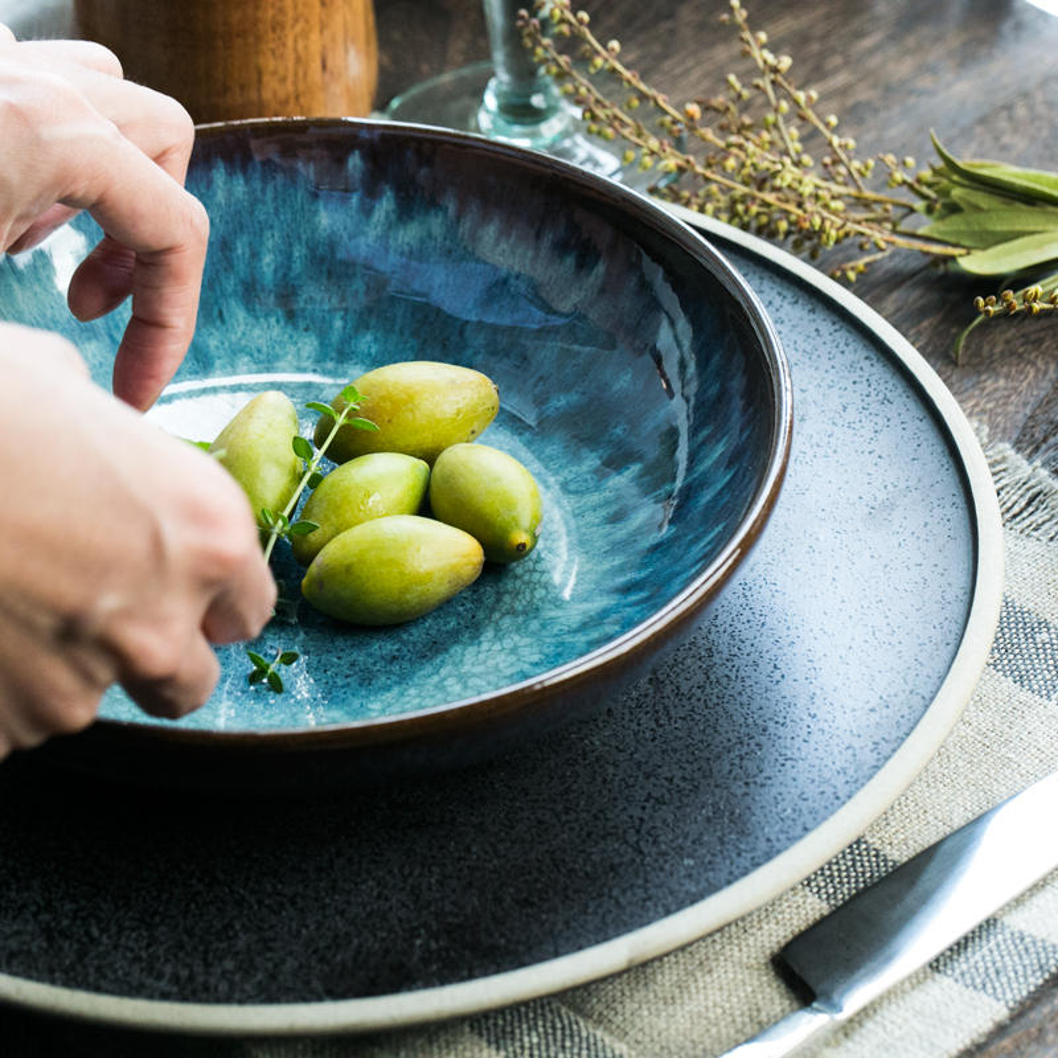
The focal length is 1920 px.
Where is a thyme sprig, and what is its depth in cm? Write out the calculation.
Position in the image: (291, 504)
Edges: (254, 681), (349, 385)
Size in pixels = √((349 - 254)² + (681 - 385)²) = 311 px
True size ≈ 7.4 cm
Depth = focal length · true size / size in pixels = 1920 · 7.4 / 311 = 45.7 cm
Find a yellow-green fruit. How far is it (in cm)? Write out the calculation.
Position in the image: (414, 410)
Edges: (316, 434), (497, 392)
Size in pixels = √((497 - 316)² + (434 - 392)²) = 186 px
True size ≈ 4.6 cm
Depth = focal length · true size / size in pixels = 1920 · 4.6 / 186 = 47.5 cm
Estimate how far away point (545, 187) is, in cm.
51.5
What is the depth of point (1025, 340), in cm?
57.8
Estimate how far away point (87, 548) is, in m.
0.32
